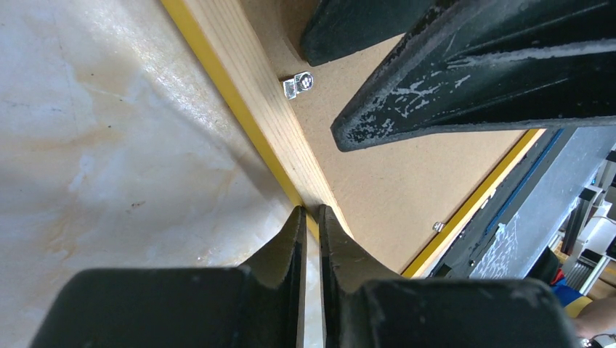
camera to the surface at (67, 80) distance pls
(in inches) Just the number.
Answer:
3
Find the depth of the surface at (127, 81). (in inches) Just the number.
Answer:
4
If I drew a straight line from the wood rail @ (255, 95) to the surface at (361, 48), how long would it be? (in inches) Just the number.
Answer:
2
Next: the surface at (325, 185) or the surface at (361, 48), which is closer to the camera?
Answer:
surface at (361, 48)
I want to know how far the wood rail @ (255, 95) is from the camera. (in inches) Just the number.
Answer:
4
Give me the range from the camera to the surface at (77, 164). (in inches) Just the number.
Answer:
4
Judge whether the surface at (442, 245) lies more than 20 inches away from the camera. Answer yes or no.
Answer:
no
